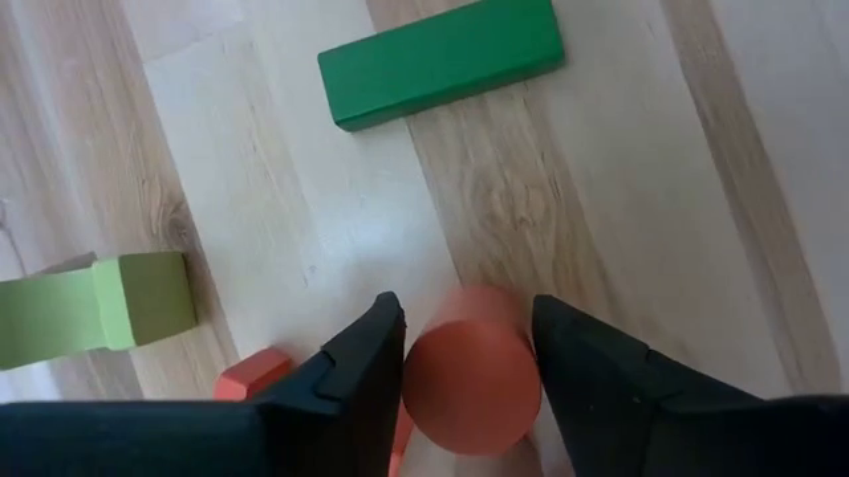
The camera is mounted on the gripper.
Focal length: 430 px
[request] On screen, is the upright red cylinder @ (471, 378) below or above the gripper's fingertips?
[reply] Below.
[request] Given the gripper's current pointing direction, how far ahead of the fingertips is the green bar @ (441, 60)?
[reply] Approximately 4.7 cm.
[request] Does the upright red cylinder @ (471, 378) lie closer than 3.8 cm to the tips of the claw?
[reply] Yes.
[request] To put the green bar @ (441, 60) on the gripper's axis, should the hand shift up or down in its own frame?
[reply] Up.
